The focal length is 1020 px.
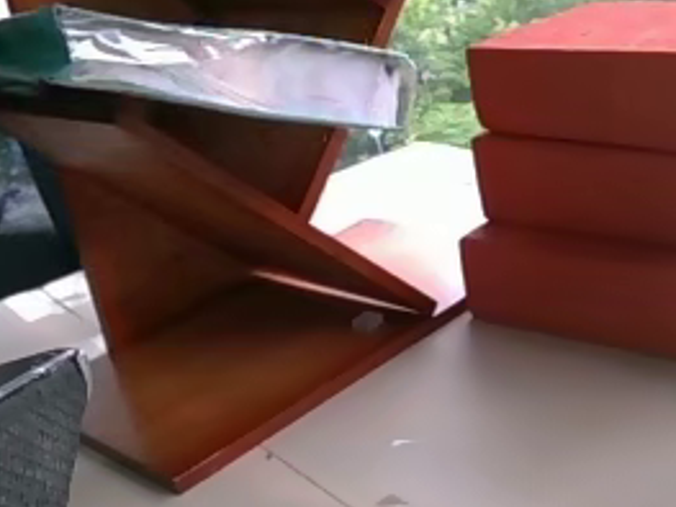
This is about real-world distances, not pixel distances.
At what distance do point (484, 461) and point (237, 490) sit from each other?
115 mm

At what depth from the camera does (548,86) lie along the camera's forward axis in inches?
20.60

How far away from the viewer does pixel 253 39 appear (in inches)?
15.24

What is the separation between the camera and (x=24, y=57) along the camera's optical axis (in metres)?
0.363

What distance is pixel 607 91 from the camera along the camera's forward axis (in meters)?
0.495

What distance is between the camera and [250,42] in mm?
387

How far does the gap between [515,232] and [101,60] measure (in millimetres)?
277

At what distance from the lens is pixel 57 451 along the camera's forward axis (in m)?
0.094

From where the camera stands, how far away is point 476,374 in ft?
1.722

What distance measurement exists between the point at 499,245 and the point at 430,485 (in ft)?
0.528

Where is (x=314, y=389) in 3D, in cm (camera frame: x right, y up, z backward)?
(-1.2, -7.1, -52.5)

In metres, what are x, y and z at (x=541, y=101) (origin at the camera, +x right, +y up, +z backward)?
(0.106, 0.079, -0.529)

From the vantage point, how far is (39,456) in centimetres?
8.9

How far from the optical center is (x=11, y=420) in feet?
0.276

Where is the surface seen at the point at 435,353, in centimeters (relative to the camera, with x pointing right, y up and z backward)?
(5.4, -5.5, -55.5)

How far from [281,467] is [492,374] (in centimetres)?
12.0
